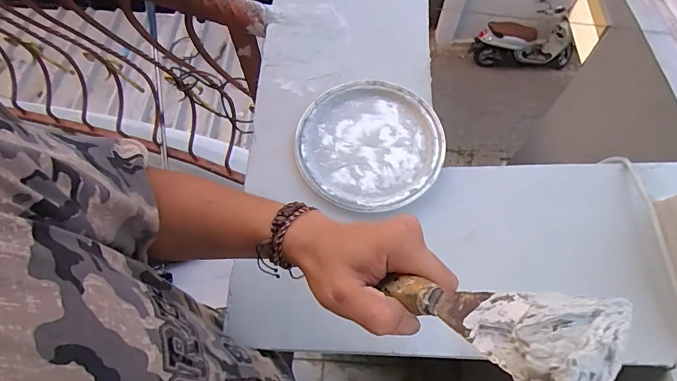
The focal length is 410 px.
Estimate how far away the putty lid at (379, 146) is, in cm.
49.6
